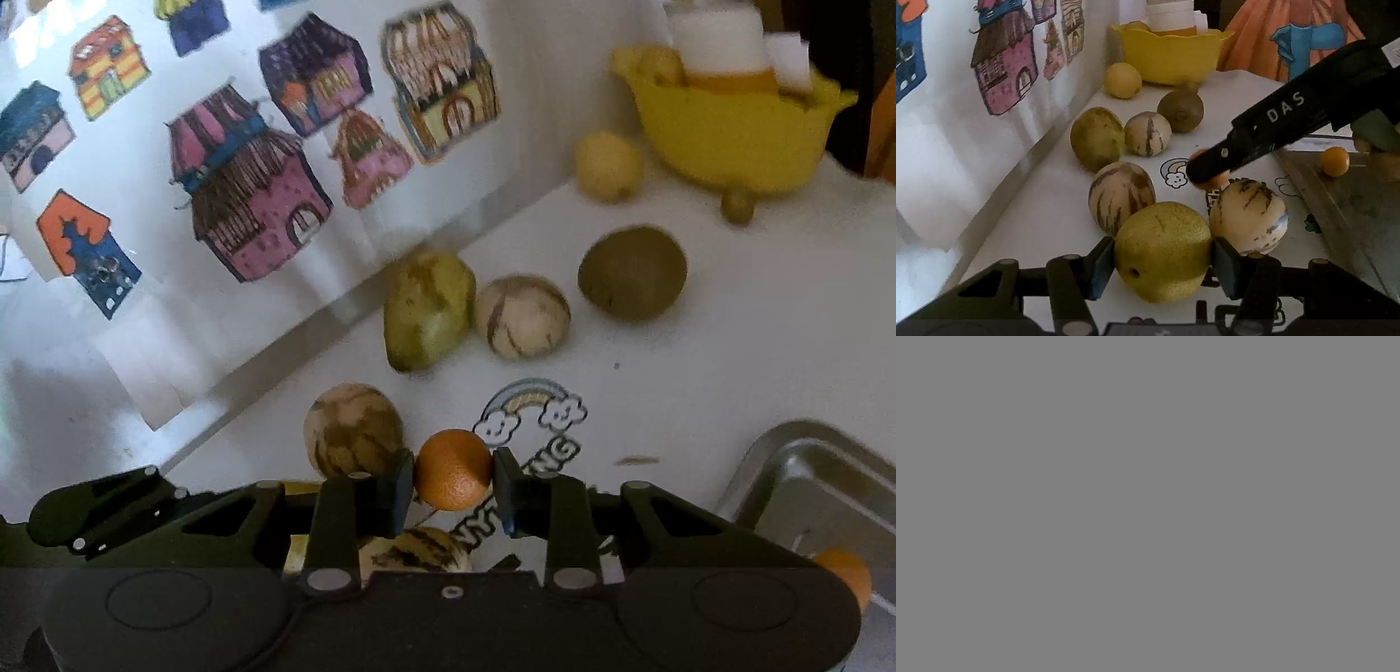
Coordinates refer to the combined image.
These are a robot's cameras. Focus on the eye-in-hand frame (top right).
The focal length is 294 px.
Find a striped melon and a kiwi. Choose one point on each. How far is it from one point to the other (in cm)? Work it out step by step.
Striped melon: at (1148, 134), depth ≈ 28.1 cm
Kiwi: at (1181, 110), depth ≈ 32.6 cm
Difference across the image ≈ 4.8 cm
Depth difference = 32.6 - 28.1 = 4.5 cm
Straight-line distance = √(difference across the image² + depth difference²) = √(4.8² + 4.5²) = 6.6 cm
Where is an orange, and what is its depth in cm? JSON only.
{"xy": [1214, 180], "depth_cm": 19.9}
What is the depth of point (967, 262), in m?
0.161
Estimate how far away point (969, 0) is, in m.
0.127
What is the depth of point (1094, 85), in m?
0.425
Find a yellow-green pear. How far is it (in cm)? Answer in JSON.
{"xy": [1162, 250], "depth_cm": 12.9}
